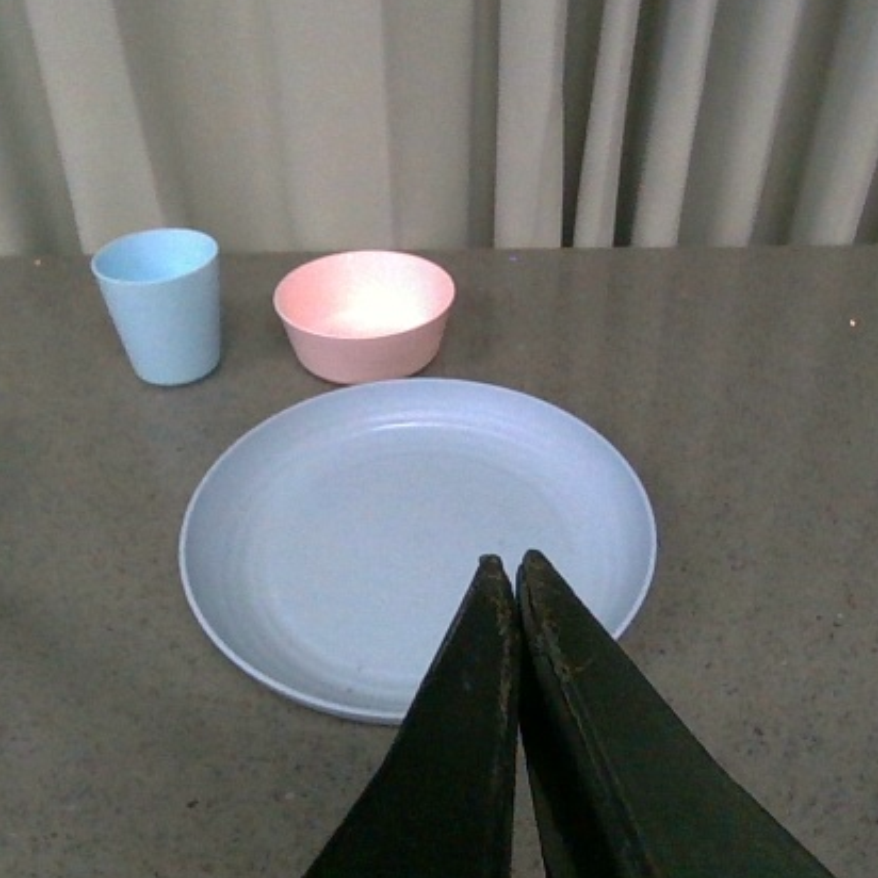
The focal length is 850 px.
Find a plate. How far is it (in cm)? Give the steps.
Position in the image: (339, 529)
Opposite edges: (198, 621), (621, 455)
Span in pixels = √((621 - 198)² + (621 - 455)²) = 454 px
Real span ≈ 22.0 cm
Distance = focal length × real span / span in pixels = 850 × 22.0 / 454 = 41.2 cm
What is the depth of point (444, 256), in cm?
71.1
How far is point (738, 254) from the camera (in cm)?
71.5
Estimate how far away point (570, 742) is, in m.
0.073
